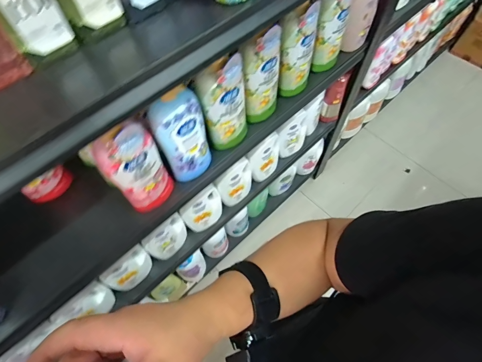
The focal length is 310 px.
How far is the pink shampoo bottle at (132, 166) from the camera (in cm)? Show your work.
Endpoints: (108, 130), (160, 205)
Real size ≈ 17.4 cm
Size in the image = sqrt((160 - 108)^2 + (205 - 130)^2) = 91 px
Distance = focal length * real size / size in the image = 310 * 17.4 / 91 = 59.3 cm
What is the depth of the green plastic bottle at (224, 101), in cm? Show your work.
Endpoints: (217, 60), (226, 149)
Real size ≈ 19.5 cm
Size in the image = sqrt((226 - 217)^2 + (149 - 60)^2) = 89 px
Distance = focal length * real size / size in the image = 310 * 19.5 / 89 = 67.9 cm
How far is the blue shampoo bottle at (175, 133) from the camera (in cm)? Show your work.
Endpoints: (164, 94), (203, 173)
Real size ≈ 18.0 cm
Size in the image = sqrt((203 - 164)^2 + (173 - 94)^2) = 88 px
Distance = focal length * real size / size in the image = 310 * 18.0 / 88 = 63.4 cm
